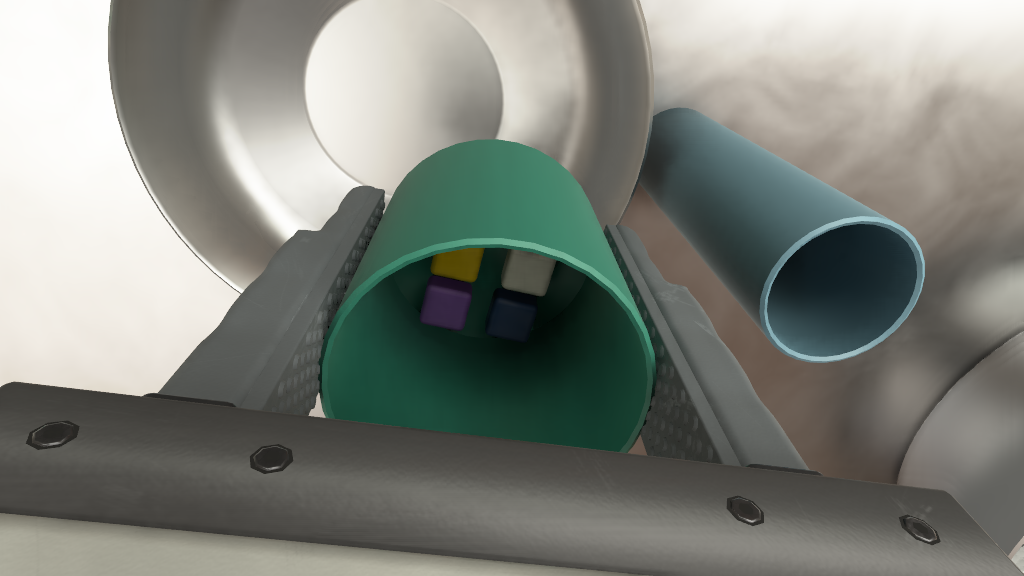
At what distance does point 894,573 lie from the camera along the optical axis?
7.0 cm

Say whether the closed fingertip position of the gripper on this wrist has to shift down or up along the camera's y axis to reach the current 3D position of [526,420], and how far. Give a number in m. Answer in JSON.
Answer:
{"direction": "down", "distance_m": 0.057}

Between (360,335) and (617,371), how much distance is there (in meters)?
0.07

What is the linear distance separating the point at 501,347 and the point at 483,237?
105 millimetres

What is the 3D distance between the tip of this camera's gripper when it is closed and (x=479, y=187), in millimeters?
61

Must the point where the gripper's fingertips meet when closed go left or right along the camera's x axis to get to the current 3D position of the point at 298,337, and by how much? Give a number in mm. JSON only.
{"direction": "left", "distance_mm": 33}

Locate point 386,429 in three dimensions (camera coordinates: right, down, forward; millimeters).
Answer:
(-16, 18, 77)

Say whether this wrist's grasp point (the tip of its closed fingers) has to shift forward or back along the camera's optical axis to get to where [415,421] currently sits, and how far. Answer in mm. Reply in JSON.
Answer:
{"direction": "back", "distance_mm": 38}

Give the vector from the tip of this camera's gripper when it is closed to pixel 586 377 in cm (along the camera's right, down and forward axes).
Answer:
(2.9, 4.4, -3.0)

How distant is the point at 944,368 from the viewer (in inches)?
14.25

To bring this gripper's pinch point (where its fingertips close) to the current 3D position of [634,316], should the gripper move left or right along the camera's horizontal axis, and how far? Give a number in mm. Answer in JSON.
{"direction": "right", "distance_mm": 33}

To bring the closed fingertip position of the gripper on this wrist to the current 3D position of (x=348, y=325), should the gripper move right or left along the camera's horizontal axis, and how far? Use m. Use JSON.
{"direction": "left", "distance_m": 0.034}

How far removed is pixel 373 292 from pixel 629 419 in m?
0.09

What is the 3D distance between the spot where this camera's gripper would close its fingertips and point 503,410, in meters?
0.06

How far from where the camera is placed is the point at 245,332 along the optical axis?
0.361ft

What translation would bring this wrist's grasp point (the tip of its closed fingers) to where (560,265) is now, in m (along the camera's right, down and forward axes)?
(0.024, 0.009, 0.003)

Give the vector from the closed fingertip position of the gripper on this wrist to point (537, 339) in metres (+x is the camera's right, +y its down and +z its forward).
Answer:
(0.016, 0.036, 0.008)

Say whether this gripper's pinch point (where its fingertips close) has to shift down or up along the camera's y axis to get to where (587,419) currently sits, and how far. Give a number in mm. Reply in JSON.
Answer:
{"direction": "down", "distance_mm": 53}

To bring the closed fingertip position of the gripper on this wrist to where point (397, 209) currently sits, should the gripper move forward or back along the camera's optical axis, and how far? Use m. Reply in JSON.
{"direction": "back", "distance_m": 0.049}

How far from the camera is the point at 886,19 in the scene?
270mm
